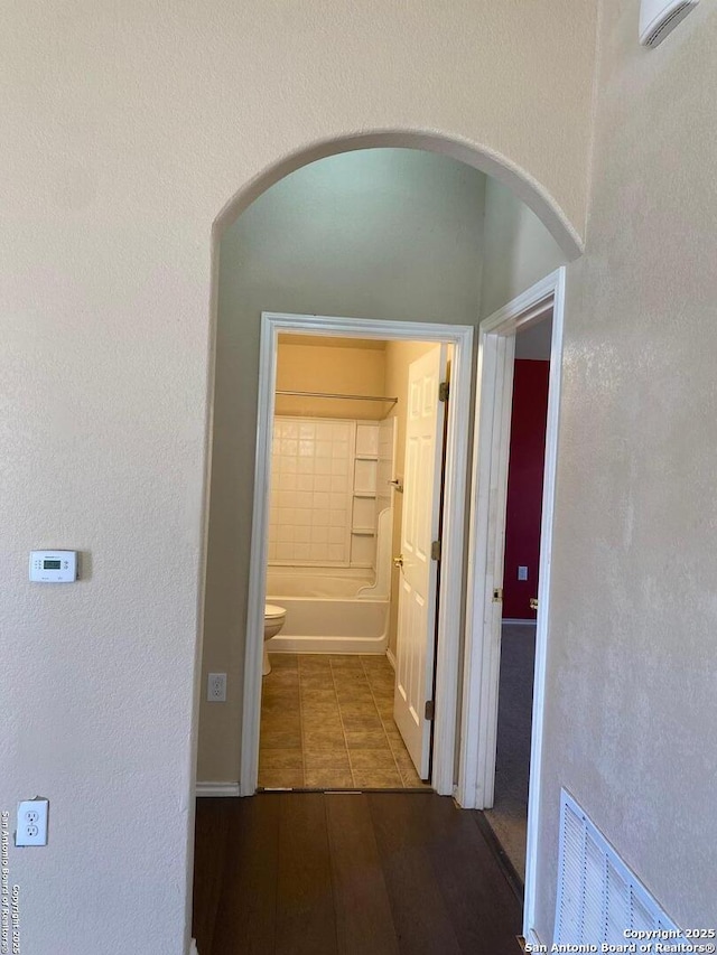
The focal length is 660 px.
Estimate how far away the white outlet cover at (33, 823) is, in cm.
162.2
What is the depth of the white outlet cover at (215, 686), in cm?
276.6
